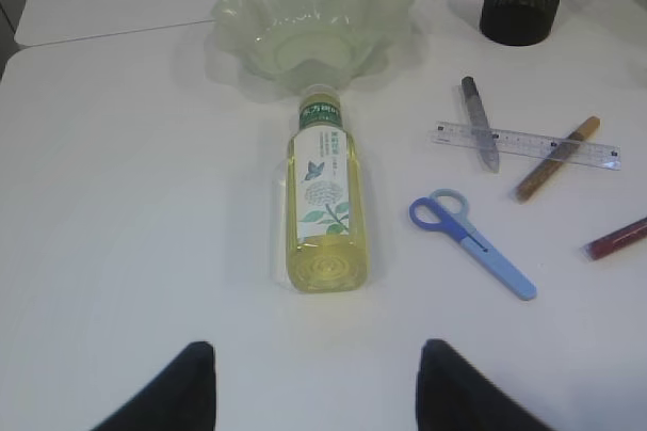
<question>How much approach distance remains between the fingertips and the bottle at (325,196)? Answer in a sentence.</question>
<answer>The bottle at (325,196) lies ahead of the gripper tips, along the gripper axis, by 27.4 cm.</answer>
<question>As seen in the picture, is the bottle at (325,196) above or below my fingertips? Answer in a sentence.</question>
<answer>The bottle at (325,196) appears above the fingertips in the picture.</answer>
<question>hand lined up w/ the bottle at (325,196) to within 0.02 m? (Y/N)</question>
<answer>N</answer>
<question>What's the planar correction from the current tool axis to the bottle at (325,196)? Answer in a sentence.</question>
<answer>To line the gripper up with the bottle at (325,196) in its own frame, it should move 1.0 cm right and 3.9 cm down.</answer>
